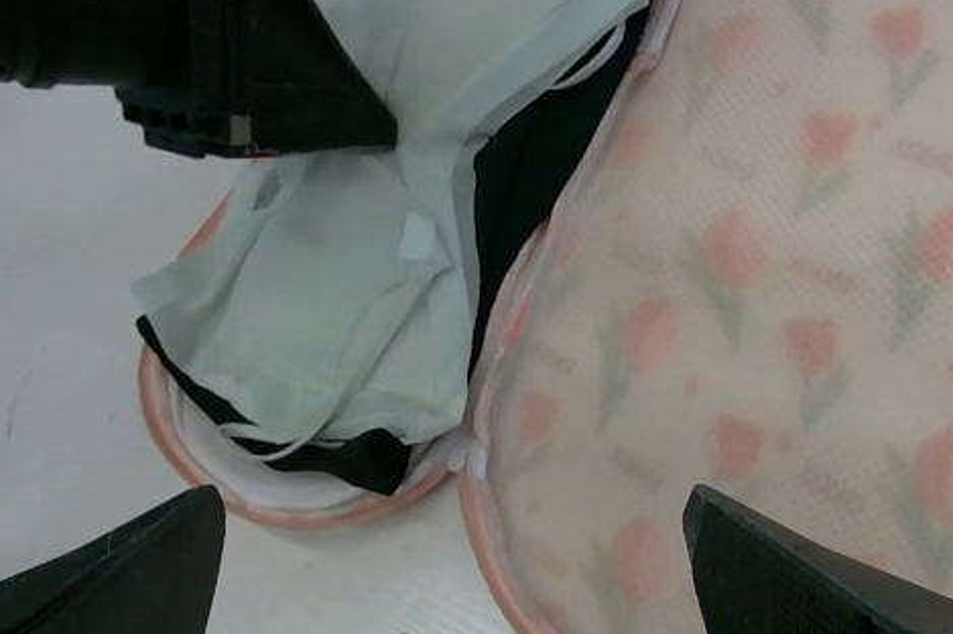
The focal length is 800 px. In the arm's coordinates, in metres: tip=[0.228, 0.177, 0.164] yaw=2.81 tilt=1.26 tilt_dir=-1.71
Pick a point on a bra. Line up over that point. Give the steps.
Bra: pixel (338, 297)
Where the gripper would land: (678, 570)
Offset right in the image ≈ -0.121 m
Offset up in the image ≈ 0.115 m
Image right, in the arm's axes = (cos(yaw), sin(yaw)) = (cos(2.81), sin(2.81)) = (-0.946, 0.326)
Image up, in the arm's axes = (-sin(yaw), cos(yaw)) = (-0.326, -0.946)
Move = offset right × image right + offset up × image up = -0.121 × (-0.946, 0.326) + 0.115 × (-0.326, -0.946) = (0.077, -0.148) m
Target = tip + move = (0.228, 0.177) + (0.077, -0.148) = (0.305, 0.029) m
Distance to move = √(0.077² + (-0.148)²) = 0.167 m
Lined up to begin with (within 0.02 m)? 0.167 ≥ 0.02, so no
